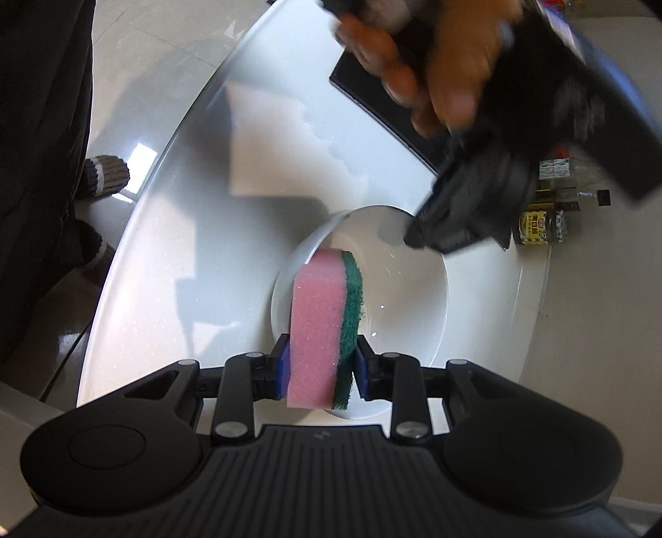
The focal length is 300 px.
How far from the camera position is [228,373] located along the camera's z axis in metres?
0.082

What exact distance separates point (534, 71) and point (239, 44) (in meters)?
0.241

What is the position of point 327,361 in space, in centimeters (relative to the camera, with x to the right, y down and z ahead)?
(0.3, 3.8, 12.1)

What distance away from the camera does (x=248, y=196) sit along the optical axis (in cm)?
23.2

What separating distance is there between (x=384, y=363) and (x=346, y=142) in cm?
23.5

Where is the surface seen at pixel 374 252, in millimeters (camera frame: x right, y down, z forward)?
(46, -12, 262)

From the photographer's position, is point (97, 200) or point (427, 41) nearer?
point (427, 41)

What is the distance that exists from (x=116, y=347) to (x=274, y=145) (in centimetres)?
20.1

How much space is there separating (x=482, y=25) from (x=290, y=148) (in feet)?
0.657

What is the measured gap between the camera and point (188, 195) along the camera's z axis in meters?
0.207

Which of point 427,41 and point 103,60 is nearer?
point 427,41

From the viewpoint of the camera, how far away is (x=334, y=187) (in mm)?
275

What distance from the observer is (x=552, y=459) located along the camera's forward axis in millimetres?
37

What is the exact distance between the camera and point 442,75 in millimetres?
84

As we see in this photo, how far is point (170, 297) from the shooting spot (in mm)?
204

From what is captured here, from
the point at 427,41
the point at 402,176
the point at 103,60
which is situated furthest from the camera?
the point at 103,60

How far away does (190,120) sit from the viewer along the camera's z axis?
0.201 m

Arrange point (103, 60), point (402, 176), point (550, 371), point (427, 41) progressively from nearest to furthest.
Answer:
point (427, 41) → point (402, 176) → point (550, 371) → point (103, 60)

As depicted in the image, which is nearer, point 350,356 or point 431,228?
point 350,356

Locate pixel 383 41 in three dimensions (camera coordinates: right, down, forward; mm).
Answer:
(24, -85, 92)

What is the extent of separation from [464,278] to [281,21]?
389 millimetres

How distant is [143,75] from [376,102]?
37.34 inches

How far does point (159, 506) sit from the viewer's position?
0.033 metres
